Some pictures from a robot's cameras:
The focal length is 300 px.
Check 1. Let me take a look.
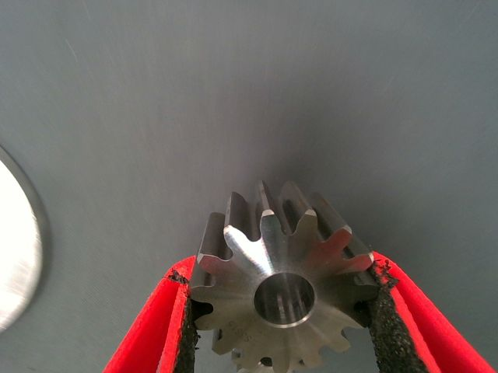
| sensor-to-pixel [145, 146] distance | 5.6 inches |
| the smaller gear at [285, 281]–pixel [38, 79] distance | 5.3 inches |
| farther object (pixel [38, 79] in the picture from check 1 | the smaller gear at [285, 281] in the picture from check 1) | Pixel [38, 79] in the picture from check 1 |
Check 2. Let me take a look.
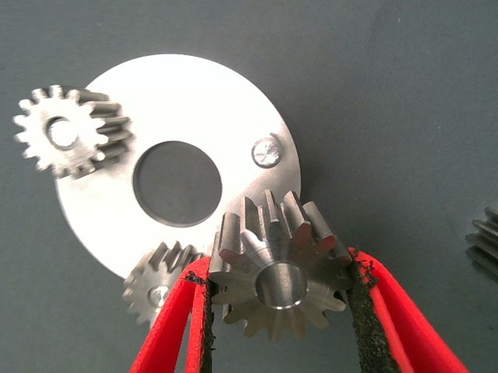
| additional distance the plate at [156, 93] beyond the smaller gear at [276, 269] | 2.5 inches |
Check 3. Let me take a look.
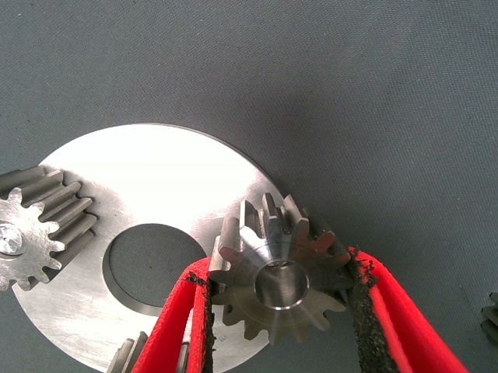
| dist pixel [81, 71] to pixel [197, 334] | 4.3 inches |
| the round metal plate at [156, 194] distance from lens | 5.0 inches |
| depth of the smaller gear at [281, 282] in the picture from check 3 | 3.5 inches |
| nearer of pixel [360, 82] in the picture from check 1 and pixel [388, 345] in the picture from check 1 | Pixel [388, 345] in the picture from check 1 |
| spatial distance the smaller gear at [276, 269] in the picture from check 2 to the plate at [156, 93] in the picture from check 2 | 4.4 inches |
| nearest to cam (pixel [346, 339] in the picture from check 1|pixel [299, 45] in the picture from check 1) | Pixel [346, 339] in the picture from check 1 |
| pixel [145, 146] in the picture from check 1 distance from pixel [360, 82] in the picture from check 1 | 4.3 inches |
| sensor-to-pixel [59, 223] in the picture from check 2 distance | 7.0 inches |
